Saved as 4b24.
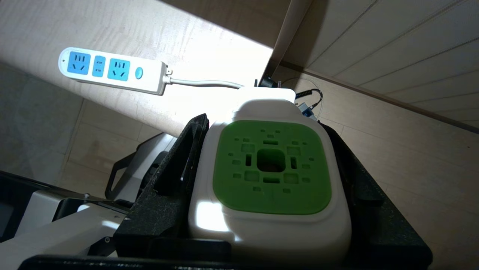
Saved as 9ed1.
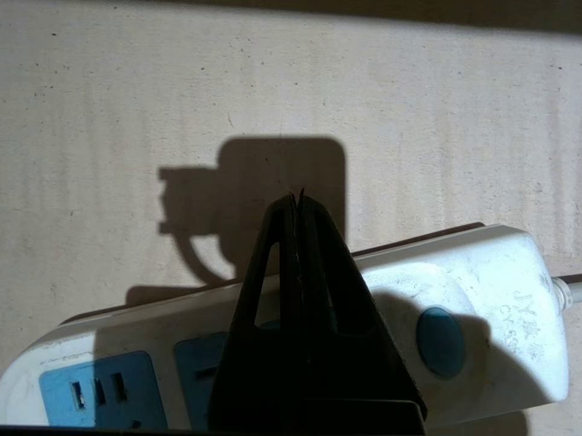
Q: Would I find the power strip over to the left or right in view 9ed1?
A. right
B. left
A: A. right
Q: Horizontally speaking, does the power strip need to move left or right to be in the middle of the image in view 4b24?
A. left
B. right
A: B. right
